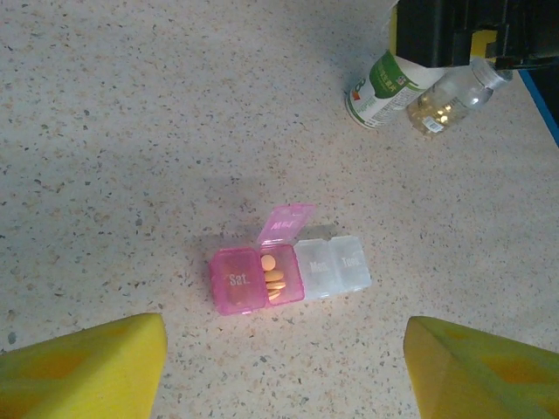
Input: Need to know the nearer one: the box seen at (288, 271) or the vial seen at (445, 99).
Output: the box
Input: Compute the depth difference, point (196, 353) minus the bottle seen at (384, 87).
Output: about -0.102 m
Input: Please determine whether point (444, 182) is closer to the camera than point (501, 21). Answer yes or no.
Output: no
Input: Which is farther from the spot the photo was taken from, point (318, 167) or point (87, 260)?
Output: point (318, 167)
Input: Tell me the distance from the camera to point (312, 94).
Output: about 0.332 m
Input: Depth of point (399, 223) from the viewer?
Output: about 0.320 m
